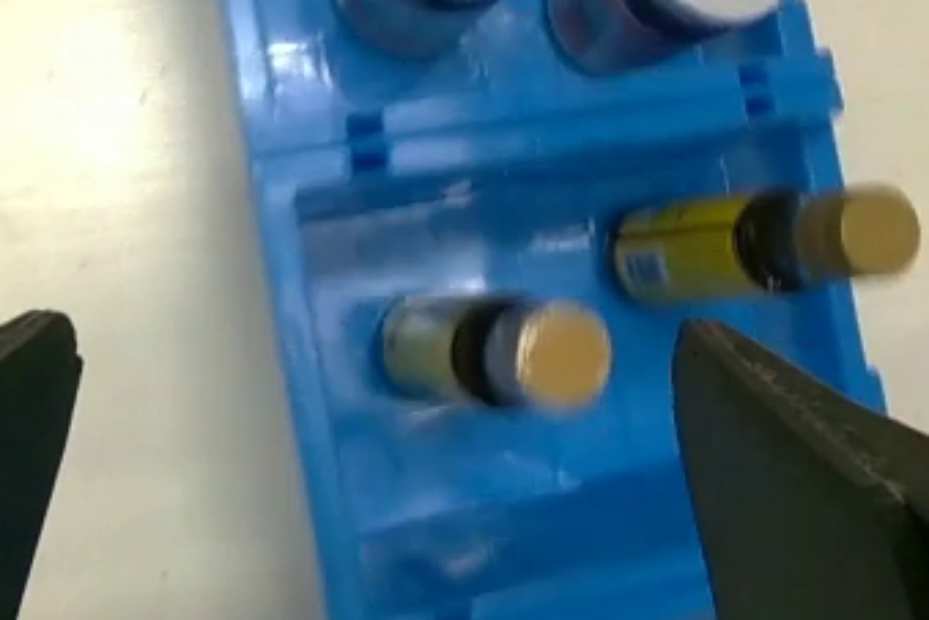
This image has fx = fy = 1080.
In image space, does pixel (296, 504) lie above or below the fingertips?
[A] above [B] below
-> [B] below
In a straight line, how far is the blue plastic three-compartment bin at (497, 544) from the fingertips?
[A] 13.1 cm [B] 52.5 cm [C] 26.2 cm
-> [C] 26.2 cm
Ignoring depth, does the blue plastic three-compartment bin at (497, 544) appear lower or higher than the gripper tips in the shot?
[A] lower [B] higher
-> [A] lower
